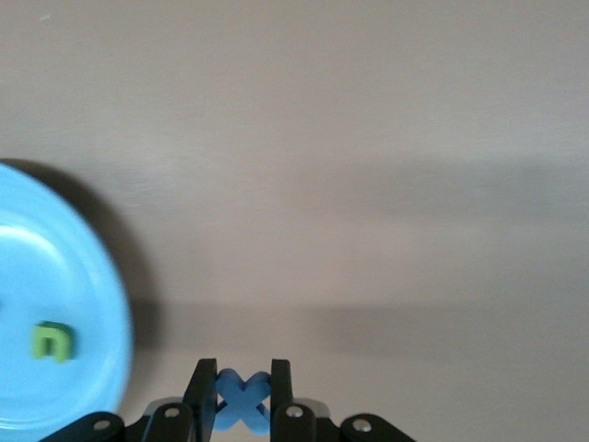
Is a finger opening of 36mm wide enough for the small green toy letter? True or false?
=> true
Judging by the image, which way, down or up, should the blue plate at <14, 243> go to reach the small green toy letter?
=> down
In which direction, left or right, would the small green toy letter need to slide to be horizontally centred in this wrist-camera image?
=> right
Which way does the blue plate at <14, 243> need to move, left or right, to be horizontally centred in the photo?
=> right
